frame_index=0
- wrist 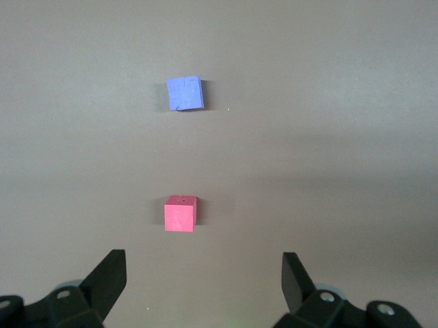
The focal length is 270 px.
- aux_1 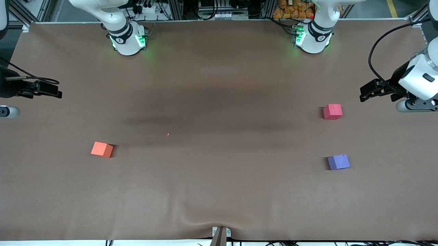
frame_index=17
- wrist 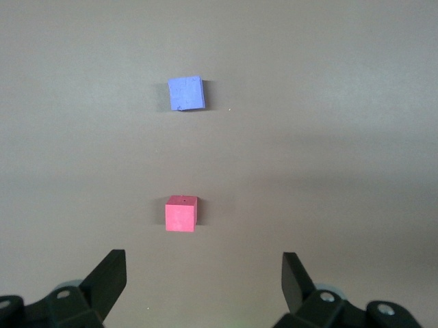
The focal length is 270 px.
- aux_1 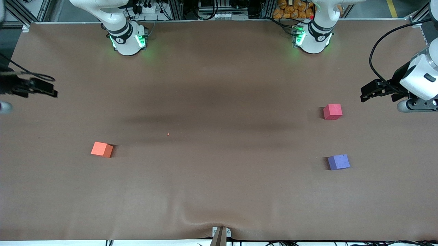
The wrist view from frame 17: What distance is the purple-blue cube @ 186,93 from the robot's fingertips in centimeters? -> 39.8 cm, roughly.
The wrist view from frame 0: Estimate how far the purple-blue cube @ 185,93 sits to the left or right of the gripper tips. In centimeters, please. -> About 5.7 cm to the left.
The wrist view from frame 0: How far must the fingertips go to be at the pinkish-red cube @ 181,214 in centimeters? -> It measures 39.7 cm.
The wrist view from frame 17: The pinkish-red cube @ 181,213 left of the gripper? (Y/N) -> Y.
